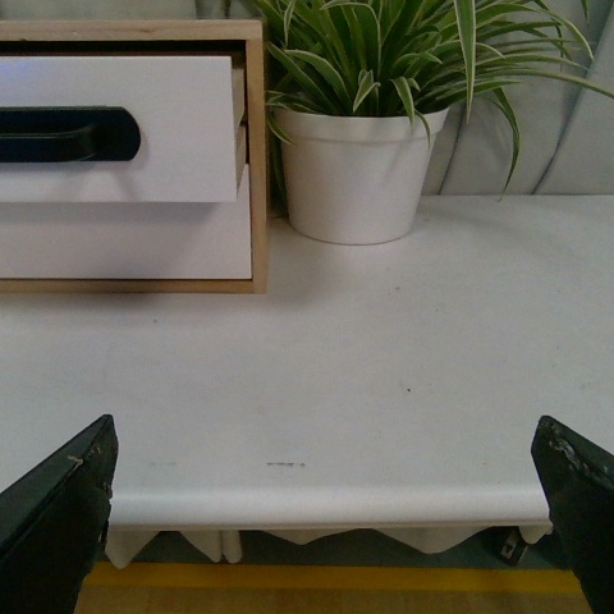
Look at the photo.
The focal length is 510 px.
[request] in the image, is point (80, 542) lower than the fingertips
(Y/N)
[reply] Y
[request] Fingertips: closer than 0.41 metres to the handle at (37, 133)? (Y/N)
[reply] Y
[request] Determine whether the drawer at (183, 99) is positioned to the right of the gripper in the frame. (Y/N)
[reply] N
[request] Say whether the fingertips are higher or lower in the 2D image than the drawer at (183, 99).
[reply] lower
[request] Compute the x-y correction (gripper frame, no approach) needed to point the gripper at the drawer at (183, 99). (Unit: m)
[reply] 0.058 metres left, then 0.032 metres up
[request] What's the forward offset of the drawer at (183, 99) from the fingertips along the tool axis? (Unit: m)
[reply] 0.223 metres
